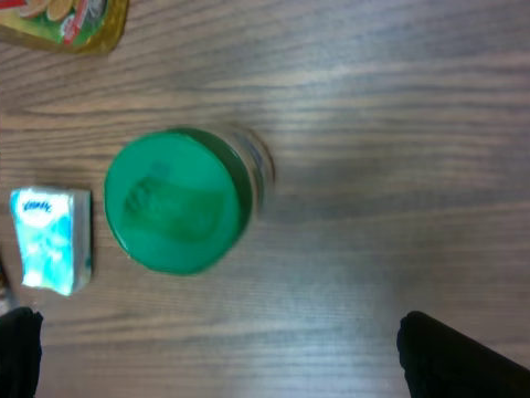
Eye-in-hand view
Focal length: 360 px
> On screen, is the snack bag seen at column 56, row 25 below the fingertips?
no
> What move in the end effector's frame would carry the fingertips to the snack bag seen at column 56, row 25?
left by 9.2 cm, up by 7.6 cm, forward by 13.6 cm
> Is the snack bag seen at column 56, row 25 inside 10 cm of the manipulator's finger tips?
no
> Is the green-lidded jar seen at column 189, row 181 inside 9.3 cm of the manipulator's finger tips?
yes
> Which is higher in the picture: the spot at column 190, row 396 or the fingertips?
the fingertips
